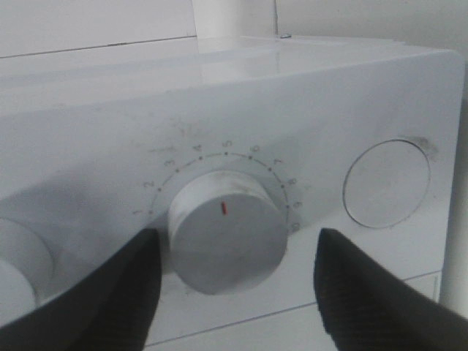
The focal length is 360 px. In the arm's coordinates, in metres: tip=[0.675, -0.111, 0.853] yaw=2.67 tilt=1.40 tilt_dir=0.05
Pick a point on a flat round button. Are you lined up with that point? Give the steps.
Flat round button: pixel (385, 184)
Going straight down, the gripper lands at: (234, 256)
Error right in the picture ≈ -0.015 m (measured parallel to the ground, though from here the point appears right of the landing spot)
Error up in the picture ≈ 0.003 m
Picture right, in the arm's axes = (cos(yaw), sin(yaw)) = (cos(2.67), sin(2.67)) = (-0.891, 0.454)
Picture up, in the arm's axes = (-sin(yaw), cos(yaw)) = (-0.454, -0.891)
Move = error right × picture right + error up × picture up = -0.015 × (-0.891, 0.454) + 0.003 × (-0.454, -0.891) = (0.012, -0.009) m
New position = tip + move = (0.675, -0.111) + (0.012, -0.009) = (0.687, -0.120) m
Distance to move = √(0.012² + (-0.009)²) = 0.015 m
Lined up (within 0.02 m)? 0.015 < 0.02, so yes
